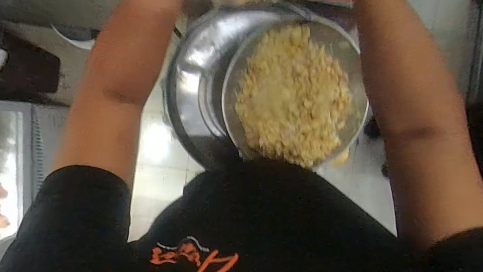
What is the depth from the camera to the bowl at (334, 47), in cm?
62.2
